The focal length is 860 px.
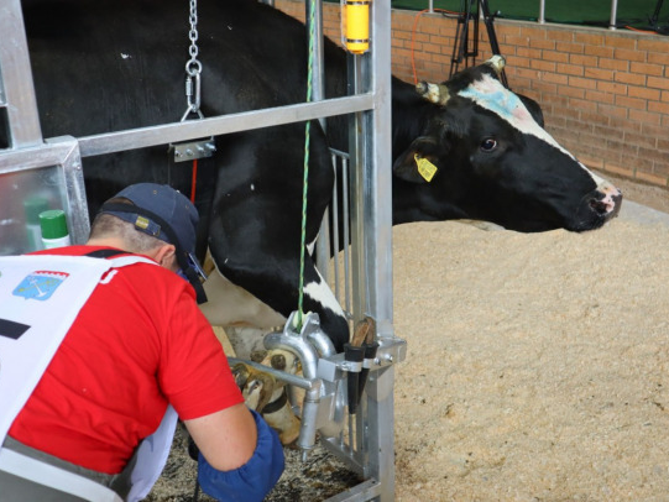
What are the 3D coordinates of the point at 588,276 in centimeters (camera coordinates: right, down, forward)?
(152, 15, 516)

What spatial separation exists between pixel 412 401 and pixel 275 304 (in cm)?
110

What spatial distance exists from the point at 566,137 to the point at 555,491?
470 centimetres

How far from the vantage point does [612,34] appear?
265 inches

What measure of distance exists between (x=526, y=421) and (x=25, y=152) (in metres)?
2.56

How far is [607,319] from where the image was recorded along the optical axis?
181 inches

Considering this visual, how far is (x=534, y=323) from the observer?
4613 millimetres

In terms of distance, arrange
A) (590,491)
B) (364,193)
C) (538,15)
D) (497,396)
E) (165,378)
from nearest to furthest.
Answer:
(165,378) → (364,193) → (590,491) → (497,396) → (538,15)

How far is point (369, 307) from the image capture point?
2730 mm

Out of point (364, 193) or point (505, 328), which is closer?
point (364, 193)

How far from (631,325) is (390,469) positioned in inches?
79.3

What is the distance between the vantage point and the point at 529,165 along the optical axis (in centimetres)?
362

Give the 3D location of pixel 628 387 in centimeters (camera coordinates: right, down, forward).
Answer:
(135, 63, 394)

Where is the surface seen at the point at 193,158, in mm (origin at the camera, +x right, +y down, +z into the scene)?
(-453, -296, 2777)

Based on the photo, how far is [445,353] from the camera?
4328 millimetres

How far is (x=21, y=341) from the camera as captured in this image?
5.34 ft

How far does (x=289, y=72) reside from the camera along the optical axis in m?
3.16

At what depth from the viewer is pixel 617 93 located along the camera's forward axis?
6822mm

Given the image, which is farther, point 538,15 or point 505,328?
point 538,15

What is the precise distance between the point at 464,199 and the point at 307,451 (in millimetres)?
1611

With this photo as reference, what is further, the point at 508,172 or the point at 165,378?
the point at 508,172

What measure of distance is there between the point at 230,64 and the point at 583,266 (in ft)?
10.2

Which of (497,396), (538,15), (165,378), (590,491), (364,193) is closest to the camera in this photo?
(165,378)
